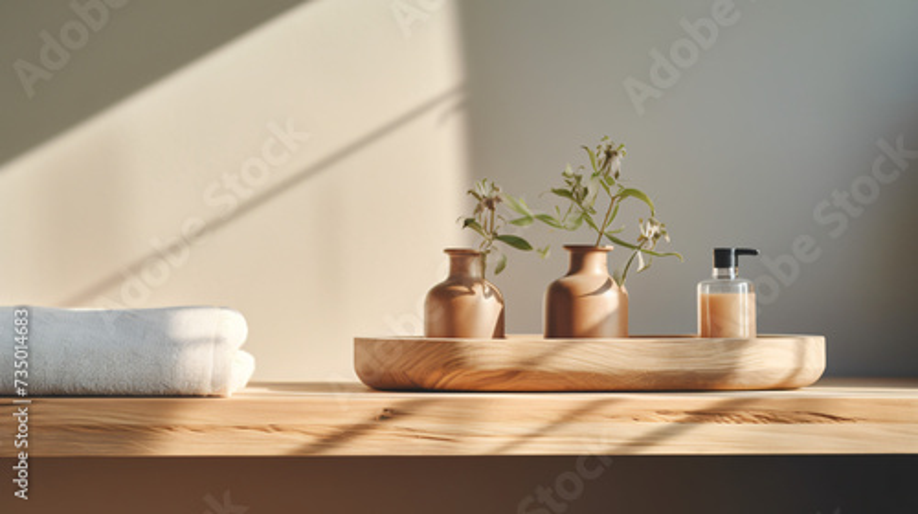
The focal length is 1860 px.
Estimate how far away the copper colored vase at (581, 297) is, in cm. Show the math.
Edge pixels: (585, 244), (585, 338)
Physical size ≈ 14.3 cm
Size in pixels = 338 - 244 = 94 px
Distance from the camera = focal length · physical size / size in pixels = 1860 · 14.3 / 94 = 283.0 cm
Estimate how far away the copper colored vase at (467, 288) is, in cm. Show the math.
Edge pixels: (463, 248), (463, 338)
Physical size ≈ 13.7 cm
Size in pixels = 338 - 248 = 90 px
Distance from the camera = focal length · physical size / size in pixels = 1860 · 13.7 / 90 = 283.1 cm
